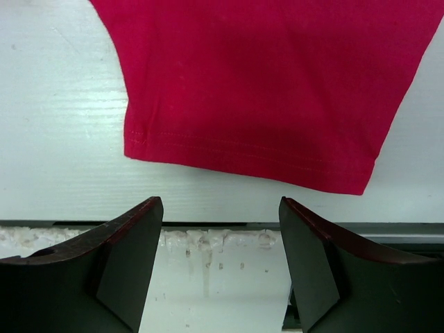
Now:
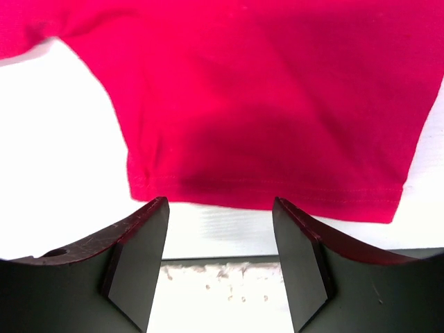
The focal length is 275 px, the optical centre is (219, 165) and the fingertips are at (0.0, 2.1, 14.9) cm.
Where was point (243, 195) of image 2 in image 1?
[236, 159]
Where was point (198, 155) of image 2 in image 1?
[198, 115]
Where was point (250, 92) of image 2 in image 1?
[254, 57]
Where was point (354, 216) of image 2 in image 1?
[333, 187]
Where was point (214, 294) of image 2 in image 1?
[194, 260]
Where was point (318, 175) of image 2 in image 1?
[306, 145]
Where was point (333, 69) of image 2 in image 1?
[330, 45]
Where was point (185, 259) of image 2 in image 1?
[169, 225]
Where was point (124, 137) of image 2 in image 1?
[126, 89]
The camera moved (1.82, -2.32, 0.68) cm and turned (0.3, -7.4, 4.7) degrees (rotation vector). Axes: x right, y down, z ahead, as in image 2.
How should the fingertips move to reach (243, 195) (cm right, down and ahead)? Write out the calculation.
In image 1: (236, 159)
Lens distortion: small
Corrected for the turn = (236, 159) rotated by (-0.3, 7.4, -4.7) degrees = (272, 157)
Parallax in y = 157 − 195 = -38 px
Pixels from centre = 157 − 165 = -8 px
Depth = (focal length × move down − pixels from centre × move ahead) ÷ parallax = (275 × (-2.32) − (-8) × 0.68) ÷ (-38) = (-638 − (-5.44)) ÷ (-38) = -632.56 ÷ (-38) = 16.6 cm
Right of the camera = (x − centre x) × depth ÷ focal length = (243 − 219) × 16.6 ÷ 275 = 1.4 cm
Down from the camera = (y − centre y) × depth ÷ focal length = (195 − 165) × 16.6 ÷ 275 = 1.8 cm
Offset = (right, down, depth) − fingertips = (1.4, 1.8, 16.6) − (0.0, 2.1, 14.9) = (1.4, -0.3, 1.7) cm
Between the fingers? maybe
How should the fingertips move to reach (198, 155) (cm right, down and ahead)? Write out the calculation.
In image 1: (198, 115)
Lens distortion: small
Corrected for the turn = (198, 115) rotated by (-0.3, 7.4, -4.7) degrees = (230, 117)
Parallax in y = 117 − 155 = -38 px
Pixels from centre = 117 − 165 = -48 px
Depth = (focal length × move down − pixels from centre × move ahead) ÷ parallax = (275 × (-2.32) − (-48) × 0.68) ÷ (-38) = (-638 − (-32.64)) ÷ (-38) = -605.36 ÷ (-38) = 15.9 cm
Right of the camera = (x − centre x) × depth ÷ focal length = (198 − 219) × 15.9 ÷ 275 = -1.2 cm
Down from the camera = (y − centre y) × depth ÷ focal length = (155 − 165) × 15.9 ÷ 275 = -0.6 cm
Offset = (right, down, depth) − fingertips = (-1.2, -0.6, 15.9) − (0.0, 2.1, 14.9) = (-1.2, -2.7, 1.0) cm
Between the fingers? no
